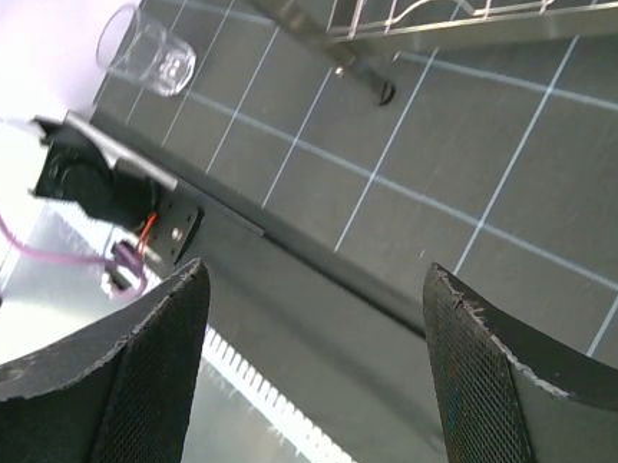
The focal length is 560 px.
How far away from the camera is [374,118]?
487 millimetres

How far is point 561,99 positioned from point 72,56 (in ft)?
2.367

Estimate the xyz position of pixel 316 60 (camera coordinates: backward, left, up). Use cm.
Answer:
(-55.3, -0.7, 17.0)

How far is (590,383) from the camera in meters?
0.071

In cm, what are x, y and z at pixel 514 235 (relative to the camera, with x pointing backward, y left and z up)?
(-38.7, -14.3, -0.3)

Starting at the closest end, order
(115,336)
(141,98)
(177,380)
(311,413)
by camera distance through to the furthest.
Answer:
(115,336)
(177,380)
(311,413)
(141,98)

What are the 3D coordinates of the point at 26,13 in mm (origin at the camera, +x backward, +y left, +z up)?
(-774, 394, 304)

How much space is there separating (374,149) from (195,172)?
0.786 feet

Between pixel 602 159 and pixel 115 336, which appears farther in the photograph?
pixel 602 159

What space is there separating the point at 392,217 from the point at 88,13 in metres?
0.628

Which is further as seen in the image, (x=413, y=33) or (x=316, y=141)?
(x=316, y=141)

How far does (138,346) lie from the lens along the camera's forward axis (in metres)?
0.092

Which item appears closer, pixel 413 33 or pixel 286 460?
pixel 413 33

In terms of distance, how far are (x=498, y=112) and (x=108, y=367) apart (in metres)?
0.390

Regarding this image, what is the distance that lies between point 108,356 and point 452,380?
65 millimetres

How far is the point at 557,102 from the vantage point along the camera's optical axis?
0.387 metres

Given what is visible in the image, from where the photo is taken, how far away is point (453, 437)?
0.112 metres

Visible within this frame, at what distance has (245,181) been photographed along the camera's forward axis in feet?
1.892

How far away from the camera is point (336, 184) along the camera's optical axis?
499 mm

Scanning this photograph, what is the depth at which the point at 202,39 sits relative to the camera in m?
0.689

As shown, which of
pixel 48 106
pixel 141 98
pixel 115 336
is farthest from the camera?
pixel 48 106

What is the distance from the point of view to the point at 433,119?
449mm

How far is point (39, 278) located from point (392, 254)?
1.862 ft
